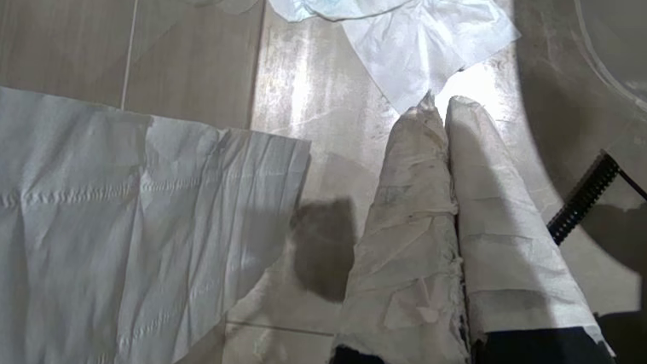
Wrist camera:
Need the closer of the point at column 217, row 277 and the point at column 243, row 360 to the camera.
point at column 217, row 277
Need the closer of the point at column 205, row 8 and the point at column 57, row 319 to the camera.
point at column 57, row 319
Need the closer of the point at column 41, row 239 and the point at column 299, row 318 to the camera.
point at column 41, row 239
